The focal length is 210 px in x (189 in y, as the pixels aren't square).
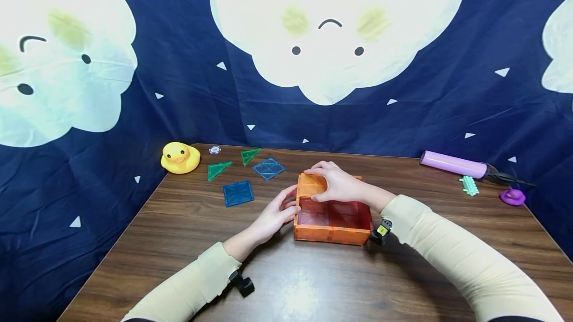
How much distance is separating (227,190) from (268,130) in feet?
0.77

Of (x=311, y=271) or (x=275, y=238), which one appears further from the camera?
(x=275, y=238)

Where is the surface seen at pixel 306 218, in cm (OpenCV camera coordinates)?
(3.1, 16.3, 52.9)

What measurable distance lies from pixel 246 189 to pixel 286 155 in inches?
7.46

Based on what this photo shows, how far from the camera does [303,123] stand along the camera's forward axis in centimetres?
62.6

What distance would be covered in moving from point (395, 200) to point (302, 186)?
20.5cm

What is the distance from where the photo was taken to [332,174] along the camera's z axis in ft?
1.47

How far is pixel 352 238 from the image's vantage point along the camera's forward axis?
454 mm

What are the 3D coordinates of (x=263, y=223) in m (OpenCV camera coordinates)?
(-0.059, 0.137, 0.411)

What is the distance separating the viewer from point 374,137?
0.66m

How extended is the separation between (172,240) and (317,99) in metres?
0.51

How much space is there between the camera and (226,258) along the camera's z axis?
0.38 m

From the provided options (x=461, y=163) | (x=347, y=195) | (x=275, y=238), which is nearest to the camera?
(x=347, y=195)

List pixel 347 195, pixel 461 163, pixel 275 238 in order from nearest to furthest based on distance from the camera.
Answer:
pixel 347 195, pixel 275 238, pixel 461 163

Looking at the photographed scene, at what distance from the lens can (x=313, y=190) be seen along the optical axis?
0.49m

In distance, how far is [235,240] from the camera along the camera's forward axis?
1.310 feet

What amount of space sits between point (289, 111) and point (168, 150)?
1.181 feet

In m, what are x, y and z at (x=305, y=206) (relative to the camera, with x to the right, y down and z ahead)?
(0.030, 0.133, 0.551)

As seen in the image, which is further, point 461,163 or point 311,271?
point 461,163

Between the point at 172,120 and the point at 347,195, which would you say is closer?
the point at 347,195

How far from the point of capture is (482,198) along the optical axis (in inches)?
22.39

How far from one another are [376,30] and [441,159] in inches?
17.87

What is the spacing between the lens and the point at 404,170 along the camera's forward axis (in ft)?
2.17
